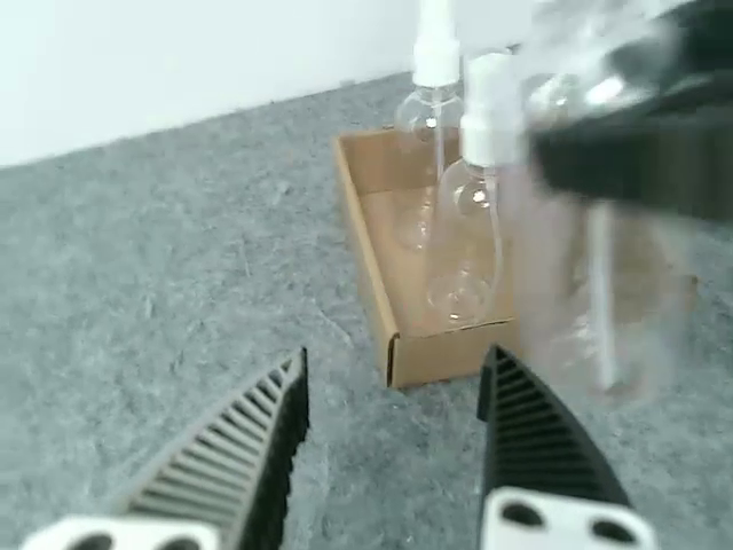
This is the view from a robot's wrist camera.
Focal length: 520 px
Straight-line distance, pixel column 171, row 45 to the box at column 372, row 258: 26 centimetres.
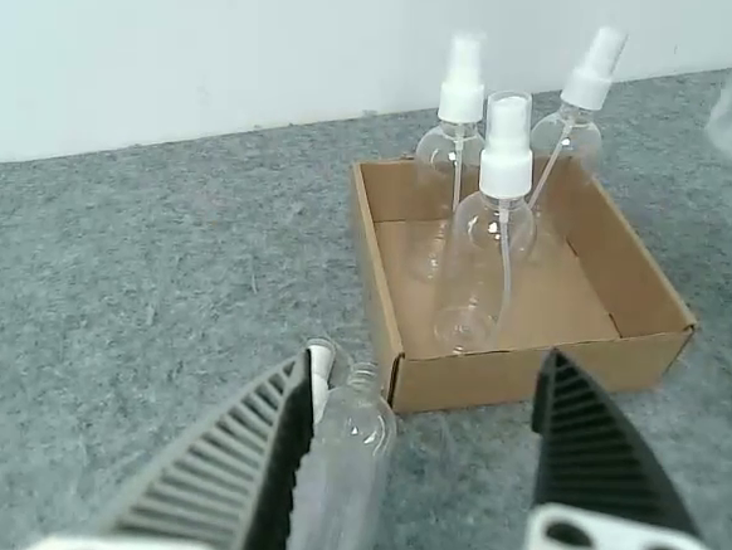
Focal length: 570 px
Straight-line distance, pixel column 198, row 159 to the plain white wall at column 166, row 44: 8 centimetres.
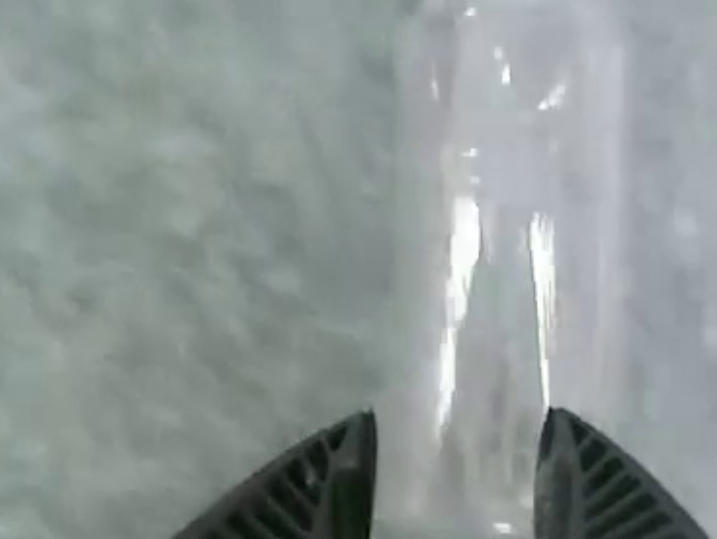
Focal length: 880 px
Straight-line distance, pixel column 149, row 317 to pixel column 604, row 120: 10 centimetres.
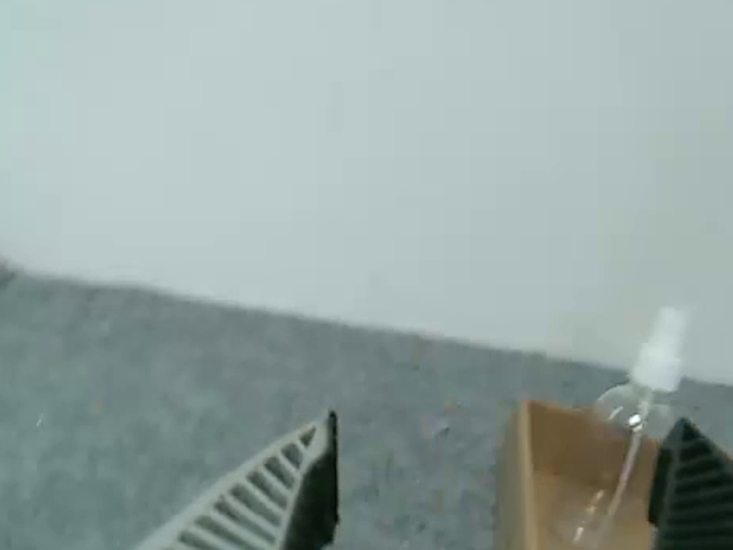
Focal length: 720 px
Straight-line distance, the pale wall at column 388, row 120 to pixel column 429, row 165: 5 centimetres.
